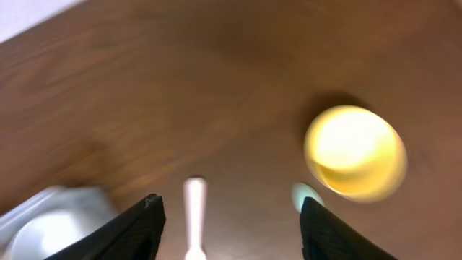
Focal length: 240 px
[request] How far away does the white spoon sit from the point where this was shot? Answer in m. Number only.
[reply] 0.362
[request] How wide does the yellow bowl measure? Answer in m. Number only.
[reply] 0.155
